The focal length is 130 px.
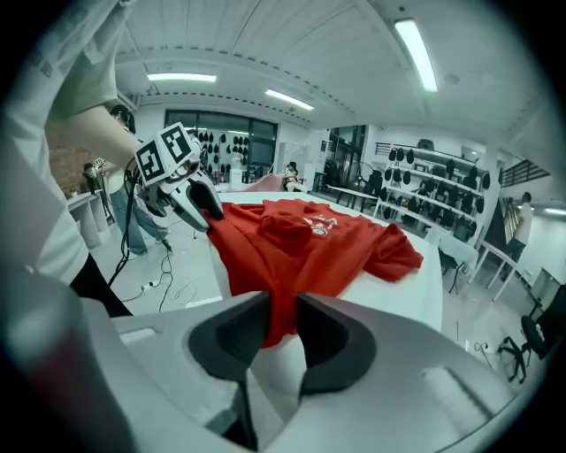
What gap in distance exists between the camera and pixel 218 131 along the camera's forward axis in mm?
3304

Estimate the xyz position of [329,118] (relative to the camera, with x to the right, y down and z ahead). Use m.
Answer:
(1.435, -3.327, 3.286)

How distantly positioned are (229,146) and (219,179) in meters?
1.08

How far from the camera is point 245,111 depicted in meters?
3.17

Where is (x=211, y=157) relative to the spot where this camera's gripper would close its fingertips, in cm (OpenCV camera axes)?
(-214.3, -216.3, 342.6)

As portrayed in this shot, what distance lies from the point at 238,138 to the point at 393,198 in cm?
487.8

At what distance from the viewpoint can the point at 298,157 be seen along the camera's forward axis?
13.849ft

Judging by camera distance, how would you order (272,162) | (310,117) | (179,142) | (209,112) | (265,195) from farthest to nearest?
(272,162)
(310,117)
(209,112)
(265,195)
(179,142)

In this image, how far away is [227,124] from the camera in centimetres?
333.6

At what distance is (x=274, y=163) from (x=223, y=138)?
73.85 inches

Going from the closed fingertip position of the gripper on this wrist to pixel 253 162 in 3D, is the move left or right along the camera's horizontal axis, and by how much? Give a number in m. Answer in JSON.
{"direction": "left", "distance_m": 0.976}

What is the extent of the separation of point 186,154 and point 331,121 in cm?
483.3

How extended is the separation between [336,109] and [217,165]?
367.5 cm

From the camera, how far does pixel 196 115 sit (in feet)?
9.12

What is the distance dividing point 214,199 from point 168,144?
0.14m

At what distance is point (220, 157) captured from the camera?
143.85 inches

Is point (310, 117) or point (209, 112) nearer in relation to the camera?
point (209, 112)

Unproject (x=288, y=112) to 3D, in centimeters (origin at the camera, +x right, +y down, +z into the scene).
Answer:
(20.3, -364.1, 348.9)

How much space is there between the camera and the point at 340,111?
8.590 feet

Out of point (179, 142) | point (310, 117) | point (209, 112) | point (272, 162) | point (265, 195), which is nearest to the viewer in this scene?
point (179, 142)

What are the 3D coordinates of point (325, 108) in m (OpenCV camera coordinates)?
(1.139, -3.177, 2.786)

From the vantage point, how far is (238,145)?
3765 mm

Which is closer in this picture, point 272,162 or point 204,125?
point 204,125

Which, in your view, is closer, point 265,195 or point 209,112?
point 265,195

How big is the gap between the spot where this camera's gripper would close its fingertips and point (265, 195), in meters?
0.61

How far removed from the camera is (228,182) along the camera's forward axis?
13.305 ft
